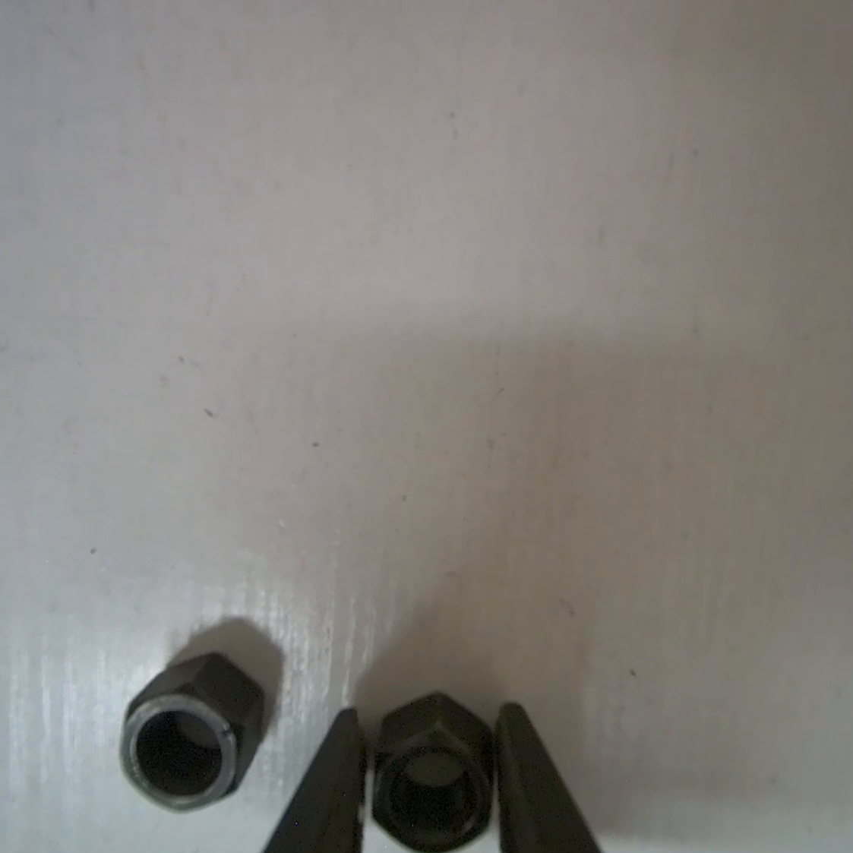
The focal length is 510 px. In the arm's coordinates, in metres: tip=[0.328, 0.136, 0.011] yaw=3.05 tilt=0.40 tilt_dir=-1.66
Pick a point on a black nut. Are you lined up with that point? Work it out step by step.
Black nut: at (436, 742)
Going straight down, the gripper lands at: (429, 738)
Error right in the picture ≈ 0.001 m
Error up in the picture ≈ 0.004 m
Picture right, in the arm's axes = (cos(yaw), sin(yaw)) = (cos(3.05), sin(3.05)) = (-0.996, 0.091)
Picture up, in the arm's axes = (-sin(yaw), cos(yaw)) = (-0.091, -0.996)
Move = error right × picture right + error up × picture up = 0.001 × (-0.996, 0.091) + 0.004 × (-0.091, -0.996) = (-0.001, -0.004) m
Goal = tip + move = (0.328, 0.136) + (-0.001, -0.004) = (0.327, 0.132) m
Distance to move = √((-0.001)² + (-0.004)²) = 0.004 m
Lined up (within 0.02 m)? 0.004 < 0.02, so yes
